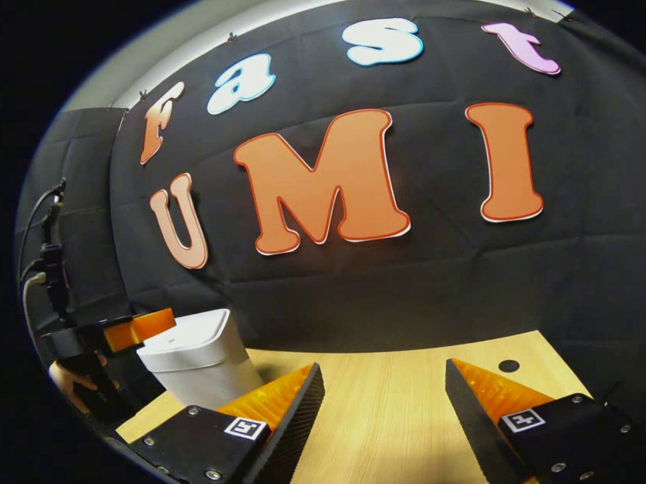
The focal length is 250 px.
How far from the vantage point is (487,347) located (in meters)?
0.47

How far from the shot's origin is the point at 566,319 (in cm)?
40.8

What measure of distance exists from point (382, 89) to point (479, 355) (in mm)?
773

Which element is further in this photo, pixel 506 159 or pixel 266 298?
pixel 266 298

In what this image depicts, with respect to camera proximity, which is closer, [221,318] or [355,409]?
[355,409]

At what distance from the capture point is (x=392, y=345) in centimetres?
58.4

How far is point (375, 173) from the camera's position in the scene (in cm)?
49.7

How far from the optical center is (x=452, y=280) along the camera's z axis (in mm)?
500

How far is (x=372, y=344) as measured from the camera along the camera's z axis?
59.9cm

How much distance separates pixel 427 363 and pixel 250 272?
21.09 inches

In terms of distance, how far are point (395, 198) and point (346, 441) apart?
0.57 metres

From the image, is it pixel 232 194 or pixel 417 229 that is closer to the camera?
pixel 417 229

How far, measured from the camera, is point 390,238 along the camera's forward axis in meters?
0.52

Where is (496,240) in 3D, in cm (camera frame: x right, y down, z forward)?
(38.2, -0.9, 44.9)

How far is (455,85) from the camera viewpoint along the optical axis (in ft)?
1.31

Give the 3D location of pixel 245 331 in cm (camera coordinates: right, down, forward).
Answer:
(-26.4, 31.4, 72.2)

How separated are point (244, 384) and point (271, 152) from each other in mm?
572
